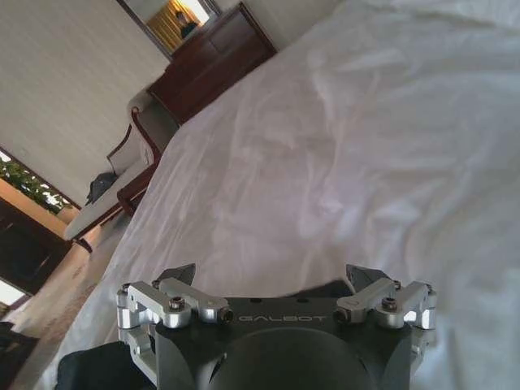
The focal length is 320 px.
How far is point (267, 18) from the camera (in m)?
3.029
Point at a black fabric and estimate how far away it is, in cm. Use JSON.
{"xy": [103, 182], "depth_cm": 367.3}
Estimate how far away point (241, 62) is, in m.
2.810
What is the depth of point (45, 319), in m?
3.119
